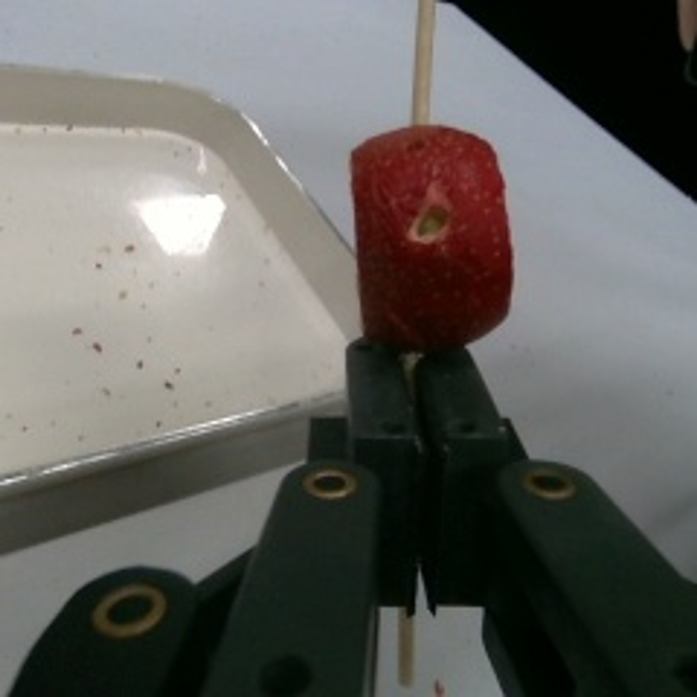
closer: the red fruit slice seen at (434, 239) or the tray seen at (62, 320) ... The red fruit slice
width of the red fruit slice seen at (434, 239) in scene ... 2 cm
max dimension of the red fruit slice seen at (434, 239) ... 3 cm
